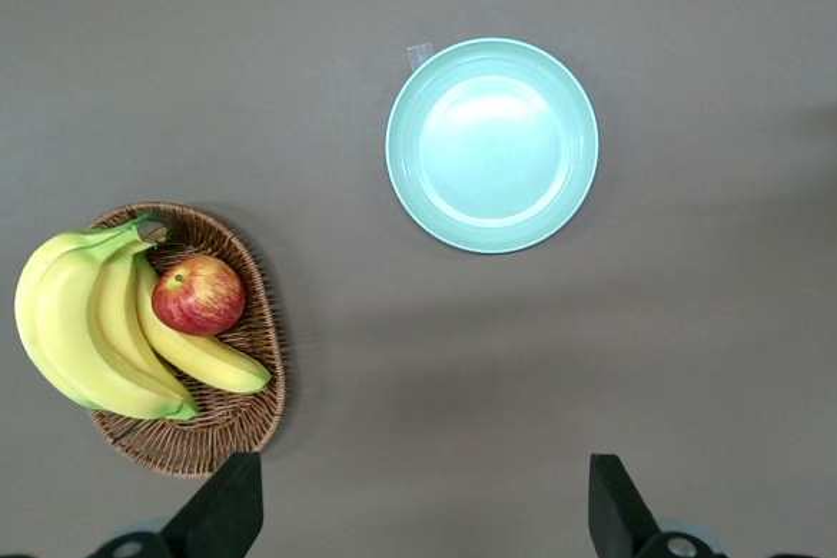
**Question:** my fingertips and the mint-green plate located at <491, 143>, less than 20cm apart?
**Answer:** Nope

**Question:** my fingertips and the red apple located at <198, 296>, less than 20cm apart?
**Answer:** Nope

